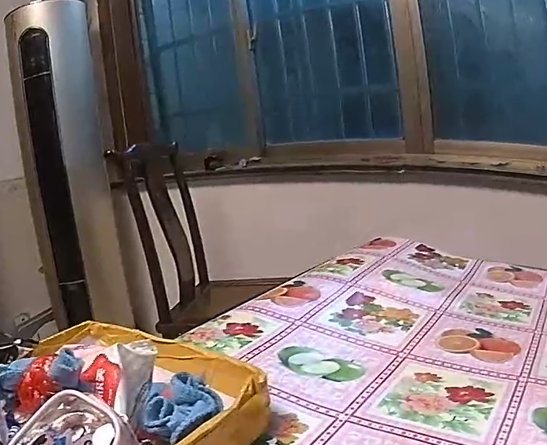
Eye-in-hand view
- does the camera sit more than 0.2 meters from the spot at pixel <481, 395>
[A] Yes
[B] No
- A
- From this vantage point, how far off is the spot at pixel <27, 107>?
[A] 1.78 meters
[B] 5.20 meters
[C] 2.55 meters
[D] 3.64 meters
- A
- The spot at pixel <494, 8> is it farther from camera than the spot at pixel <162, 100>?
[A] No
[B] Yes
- A
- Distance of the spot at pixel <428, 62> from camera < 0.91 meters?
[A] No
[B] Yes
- A
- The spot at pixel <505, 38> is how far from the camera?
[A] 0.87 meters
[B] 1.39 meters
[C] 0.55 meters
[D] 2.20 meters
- B
